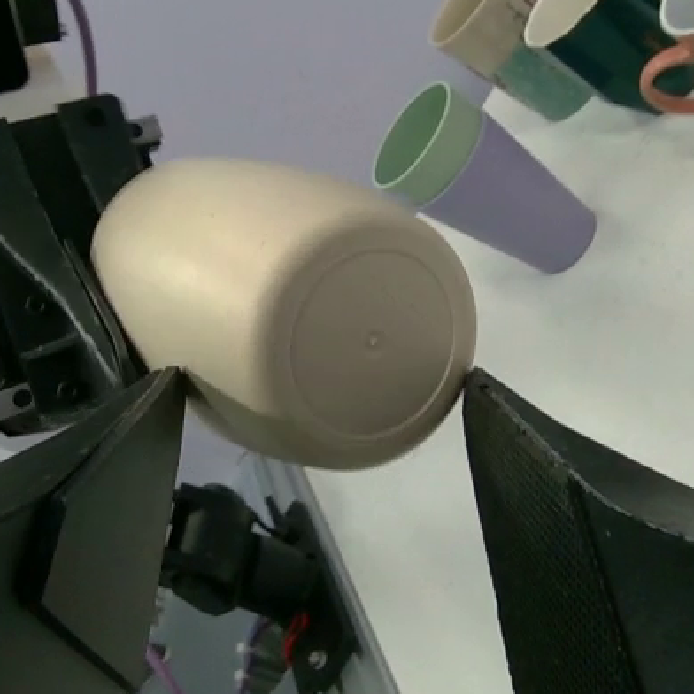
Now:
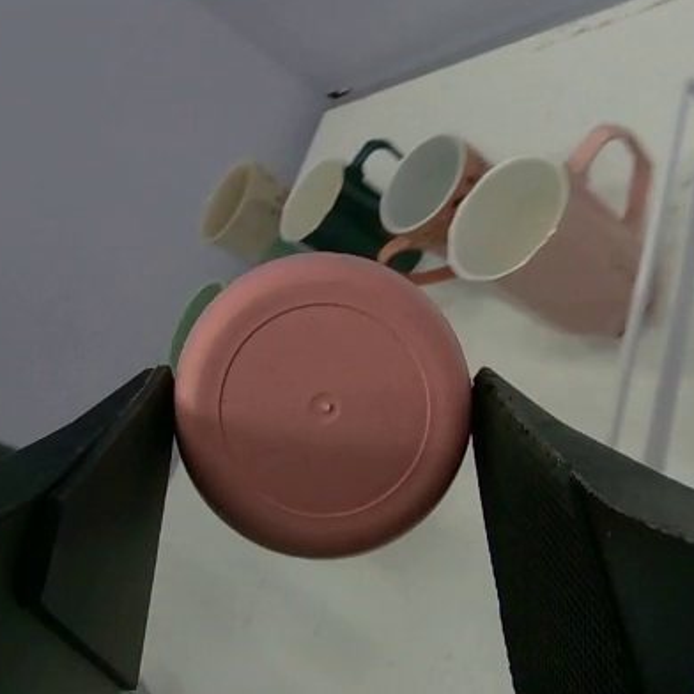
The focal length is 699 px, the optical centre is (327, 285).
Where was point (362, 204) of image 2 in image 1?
[632, 7]
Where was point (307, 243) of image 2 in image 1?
[552, 51]
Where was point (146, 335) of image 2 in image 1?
[359, 152]
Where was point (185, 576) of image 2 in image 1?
hidden
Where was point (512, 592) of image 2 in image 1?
on the gripper
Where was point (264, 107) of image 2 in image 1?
out of view
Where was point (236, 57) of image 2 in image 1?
out of view
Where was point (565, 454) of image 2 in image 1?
on the gripper
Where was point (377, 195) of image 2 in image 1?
out of view
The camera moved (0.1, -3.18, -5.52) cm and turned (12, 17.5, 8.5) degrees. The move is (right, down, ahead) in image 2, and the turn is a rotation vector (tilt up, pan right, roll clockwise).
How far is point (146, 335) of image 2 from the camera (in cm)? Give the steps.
Match in image 1: (359, 152)
Lens distortion: small
Corrected for the turn = (359, 152) rotated by (-12, -17.5, -8.5) degrees = (133, 311)
Parallax in y = 311 − 335 = -24 px
Pixels from centre = 311 − 285 = 26 px
Depth = (focal length × move down − pixels from centre × move ahead) / parallax = (699 × (-3.18) − 26 × (-5.52)) / (-24) = (-2222.82 − (-143.52)) / (-24) = -2079.3 / (-24) = 86.6 cm
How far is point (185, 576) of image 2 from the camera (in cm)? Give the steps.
Match in image 1: hidden, so can't triangulate
Depth ≈ 72.0 cm
